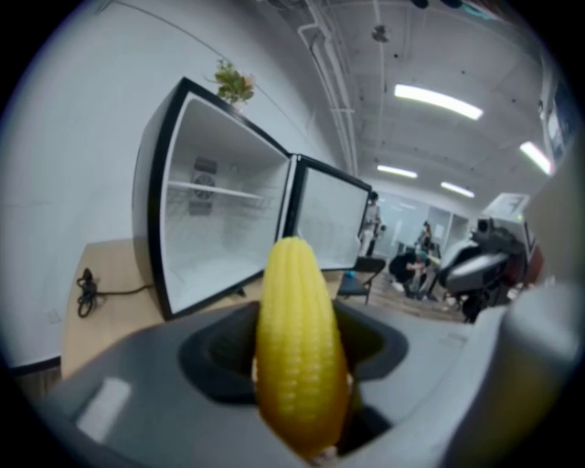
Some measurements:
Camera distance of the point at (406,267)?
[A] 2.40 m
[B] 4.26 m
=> A
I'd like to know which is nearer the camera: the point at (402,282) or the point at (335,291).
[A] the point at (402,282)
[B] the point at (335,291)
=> B
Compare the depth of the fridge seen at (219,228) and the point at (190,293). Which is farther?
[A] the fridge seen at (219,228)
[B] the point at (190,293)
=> A
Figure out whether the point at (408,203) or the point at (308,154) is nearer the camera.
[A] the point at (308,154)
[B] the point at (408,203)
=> A
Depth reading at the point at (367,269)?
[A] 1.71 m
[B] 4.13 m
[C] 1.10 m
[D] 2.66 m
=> C
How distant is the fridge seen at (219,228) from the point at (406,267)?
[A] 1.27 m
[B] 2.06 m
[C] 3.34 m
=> C
